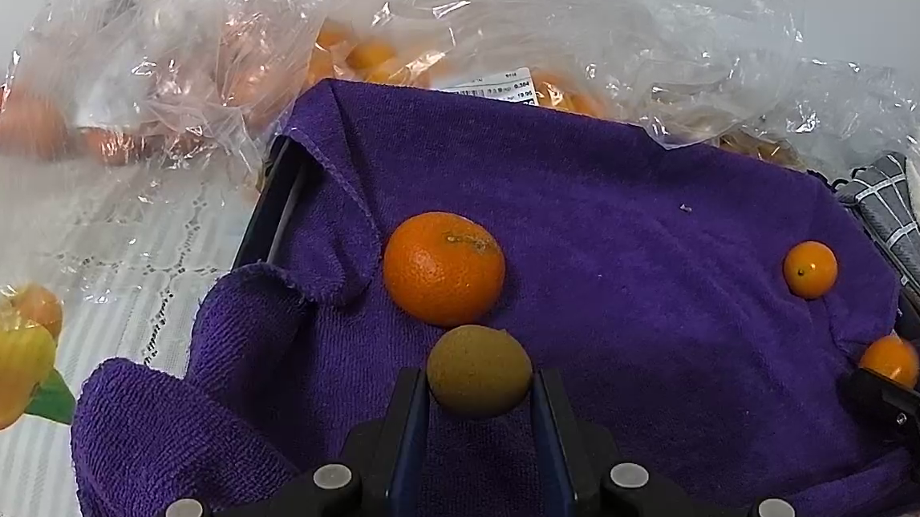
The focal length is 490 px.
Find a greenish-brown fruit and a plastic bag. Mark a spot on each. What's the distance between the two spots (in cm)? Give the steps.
Greenish-brown fruit: at (479, 371), depth ≈ 11.3 cm
Plastic bag: at (607, 22), depth ≈ 27.6 cm
Gap in the image plane ≈ 19.1 cm
Depth gap = 27.6 - 11.3 = 16.3 cm
Total distance = sqrt(gap in the image plane^2 + depth gap^2) = sqrt(19.1^2 + 16.3^2) = 25.1 cm
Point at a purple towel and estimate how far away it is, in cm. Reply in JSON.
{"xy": [647, 263], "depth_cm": 22.1}
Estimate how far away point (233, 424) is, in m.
0.097
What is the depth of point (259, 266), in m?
0.132
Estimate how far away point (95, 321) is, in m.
0.140
